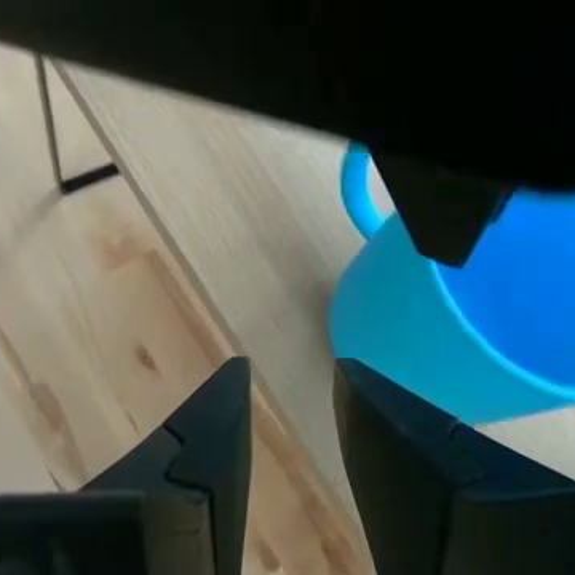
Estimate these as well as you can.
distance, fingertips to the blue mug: 12.6 cm
